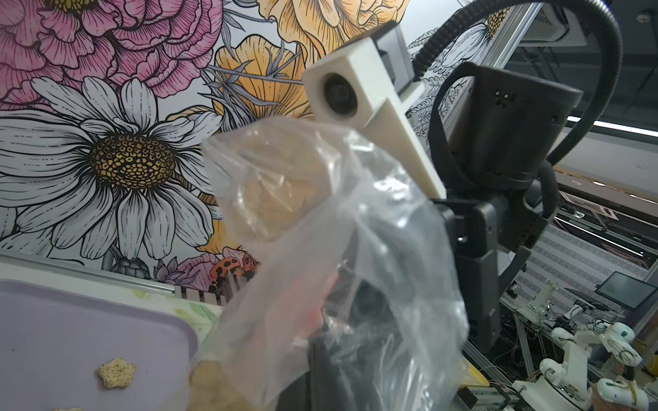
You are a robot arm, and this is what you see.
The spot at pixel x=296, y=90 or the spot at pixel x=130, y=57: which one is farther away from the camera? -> the spot at pixel x=296, y=90
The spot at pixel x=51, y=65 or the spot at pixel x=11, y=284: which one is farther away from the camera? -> the spot at pixel x=51, y=65
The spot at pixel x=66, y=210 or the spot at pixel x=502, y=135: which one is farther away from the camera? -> the spot at pixel x=66, y=210
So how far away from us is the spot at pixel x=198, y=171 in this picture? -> about 46.7cm
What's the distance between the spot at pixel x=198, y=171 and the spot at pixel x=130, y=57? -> about 16.9cm
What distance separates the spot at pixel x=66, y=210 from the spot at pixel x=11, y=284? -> about 14.1cm
